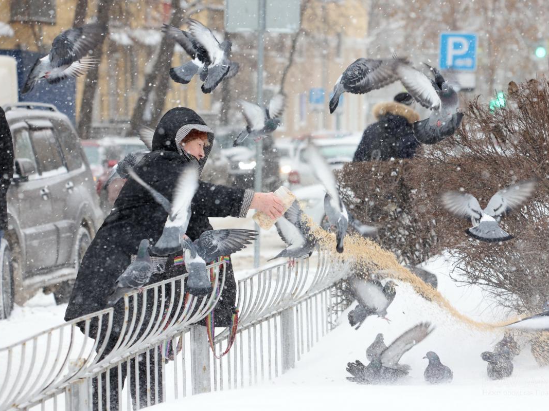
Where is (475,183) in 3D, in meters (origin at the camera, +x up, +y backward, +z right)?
(0.14, -11.07, 1.25)

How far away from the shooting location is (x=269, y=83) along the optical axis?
75.6 meters

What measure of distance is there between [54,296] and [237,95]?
44.1 metres

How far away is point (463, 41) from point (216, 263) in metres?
17.1

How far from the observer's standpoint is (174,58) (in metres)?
68.5

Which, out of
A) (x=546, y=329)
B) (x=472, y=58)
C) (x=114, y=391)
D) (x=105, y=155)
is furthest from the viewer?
(x=105, y=155)

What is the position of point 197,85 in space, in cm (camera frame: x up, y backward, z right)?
(456, -6707, -289)

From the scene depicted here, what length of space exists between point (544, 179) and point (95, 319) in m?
3.60

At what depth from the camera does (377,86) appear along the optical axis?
10968 mm

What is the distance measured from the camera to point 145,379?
8.45 metres

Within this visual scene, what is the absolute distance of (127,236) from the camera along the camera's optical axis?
27.1 ft

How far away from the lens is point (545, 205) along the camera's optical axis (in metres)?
10.6

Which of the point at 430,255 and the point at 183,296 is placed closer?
the point at 183,296

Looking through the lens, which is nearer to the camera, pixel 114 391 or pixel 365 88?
pixel 114 391

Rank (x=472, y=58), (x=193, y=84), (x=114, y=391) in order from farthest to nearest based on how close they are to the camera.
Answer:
(x=193, y=84)
(x=472, y=58)
(x=114, y=391)

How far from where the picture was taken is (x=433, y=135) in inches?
428

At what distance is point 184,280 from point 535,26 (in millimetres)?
52685

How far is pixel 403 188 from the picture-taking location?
13.3 meters

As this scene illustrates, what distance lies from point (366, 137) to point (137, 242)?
275 inches

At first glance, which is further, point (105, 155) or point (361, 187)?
point (105, 155)

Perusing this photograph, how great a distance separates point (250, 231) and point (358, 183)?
5.36m

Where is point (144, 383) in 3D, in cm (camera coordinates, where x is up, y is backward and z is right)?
(-85, -845, -62)

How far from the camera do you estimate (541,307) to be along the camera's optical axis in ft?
35.9
